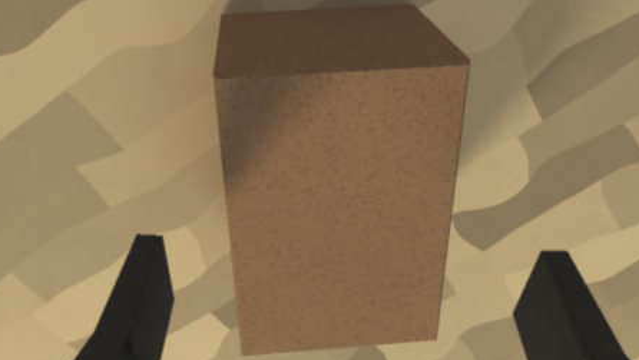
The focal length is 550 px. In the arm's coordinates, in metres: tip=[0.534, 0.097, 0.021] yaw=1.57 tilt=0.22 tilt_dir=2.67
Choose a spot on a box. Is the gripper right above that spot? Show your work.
Box: pixel (338, 172)
Going straight down, the gripper lands at: (335, 225)
Error right in the picture ≈ 0.000 m
Error up in the picture ≈ 0.015 m
Picture right, in the arm's axes = (cos(yaw), sin(yaw)) = (cos(1.57), sin(1.57)) = (0.001, 1.000)
Picture up, in the arm's axes = (-sin(yaw), cos(yaw)) = (-1.000, 0.001)
Move = error right * picture right + error up * picture up = 0.000 * (0.001, 1.000) + 0.015 * (-1.000, 0.001) = (-0.015, 0.000) m
New position = tip + move = (0.534, 0.097) + (-0.015, 0.000) = (0.519, 0.097) m
Distance to move = sqrt((-0.015)^2 + 0.000^2) = 0.015 m
Lined up (within 0.02 m)? 0.015 < 0.02, so yes
